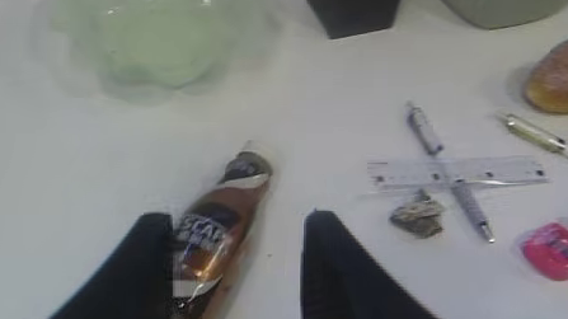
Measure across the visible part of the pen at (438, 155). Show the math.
Actual size: about 14.1 cm
Opposite edges: (407, 105), (493, 240)
Apparent size = sqrt((493 - 407)^2 + (240 - 105)^2) = 160 px
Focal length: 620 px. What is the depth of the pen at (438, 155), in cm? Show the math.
Depth = focal length * actual size / apparent size = 620 * 14.1 / 160 = 54.6 cm
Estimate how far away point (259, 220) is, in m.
0.503
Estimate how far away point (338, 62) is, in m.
0.630
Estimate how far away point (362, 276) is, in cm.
9.2
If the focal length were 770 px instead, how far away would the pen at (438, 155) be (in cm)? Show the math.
Depth = focal length * actual size / apparent size = 770 * 14.1 / 160 = 67.9 cm
